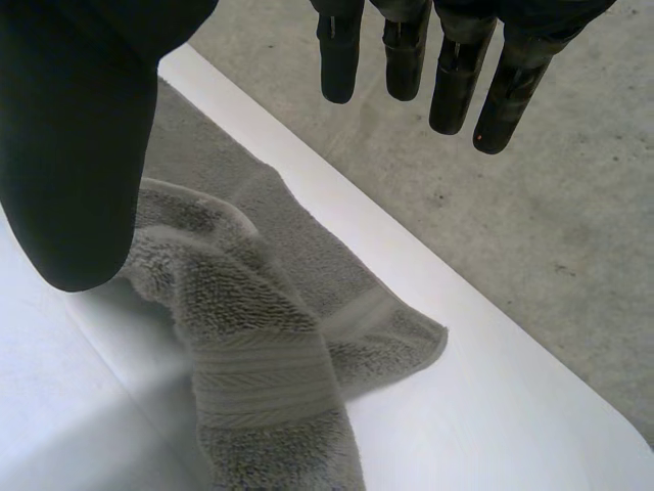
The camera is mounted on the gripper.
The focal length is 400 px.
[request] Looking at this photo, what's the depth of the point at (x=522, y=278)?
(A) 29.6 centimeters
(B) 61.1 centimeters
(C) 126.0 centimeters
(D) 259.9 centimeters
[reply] (B) 61.1 centimeters
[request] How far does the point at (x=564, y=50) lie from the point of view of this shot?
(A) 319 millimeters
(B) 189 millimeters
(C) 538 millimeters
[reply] (C) 538 millimeters
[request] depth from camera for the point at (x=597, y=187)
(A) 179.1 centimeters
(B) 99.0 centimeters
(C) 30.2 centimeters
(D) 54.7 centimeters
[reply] (D) 54.7 centimeters
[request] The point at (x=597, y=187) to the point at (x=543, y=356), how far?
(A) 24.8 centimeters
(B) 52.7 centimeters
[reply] (A) 24.8 centimeters
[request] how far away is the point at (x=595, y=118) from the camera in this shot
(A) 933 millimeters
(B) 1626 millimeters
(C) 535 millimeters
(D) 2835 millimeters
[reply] (C) 535 millimeters
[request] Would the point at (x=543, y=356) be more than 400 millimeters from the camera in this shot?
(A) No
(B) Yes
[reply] (B) Yes
